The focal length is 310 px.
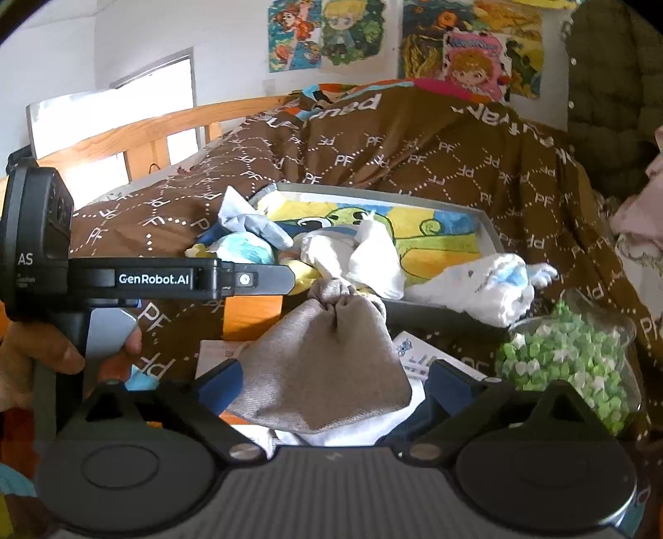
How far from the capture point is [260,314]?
0.694ft

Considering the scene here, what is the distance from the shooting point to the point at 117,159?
0.49m

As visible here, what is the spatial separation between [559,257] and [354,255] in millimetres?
309

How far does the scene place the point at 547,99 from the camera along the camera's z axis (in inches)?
29.40

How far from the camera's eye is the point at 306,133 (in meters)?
0.66

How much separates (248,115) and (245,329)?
0.86m

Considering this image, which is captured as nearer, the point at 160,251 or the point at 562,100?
the point at 160,251

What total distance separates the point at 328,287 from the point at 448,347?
126 millimetres

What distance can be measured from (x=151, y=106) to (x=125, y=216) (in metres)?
1.74

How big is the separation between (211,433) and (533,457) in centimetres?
7.0

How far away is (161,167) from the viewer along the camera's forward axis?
586mm

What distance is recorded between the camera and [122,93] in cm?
141.9

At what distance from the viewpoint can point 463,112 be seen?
0.57m

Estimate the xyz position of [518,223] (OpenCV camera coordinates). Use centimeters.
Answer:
(31.0, -11.0, 44.6)

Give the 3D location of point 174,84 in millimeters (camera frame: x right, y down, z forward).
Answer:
(-909, -1155, 1277)

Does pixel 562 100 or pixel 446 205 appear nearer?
pixel 446 205

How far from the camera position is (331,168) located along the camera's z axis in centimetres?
57.6

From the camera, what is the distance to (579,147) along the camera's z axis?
1.810 feet

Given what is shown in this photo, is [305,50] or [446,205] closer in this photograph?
[446,205]

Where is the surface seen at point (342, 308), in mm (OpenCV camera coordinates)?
(5, 14, 225)

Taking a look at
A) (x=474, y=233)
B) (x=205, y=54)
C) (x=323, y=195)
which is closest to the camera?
(x=474, y=233)

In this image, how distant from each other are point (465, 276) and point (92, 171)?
2.234 feet

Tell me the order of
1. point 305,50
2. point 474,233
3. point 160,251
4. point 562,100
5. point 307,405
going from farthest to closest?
point 305,50, point 562,100, point 474,233, point 160,251, point 307,405
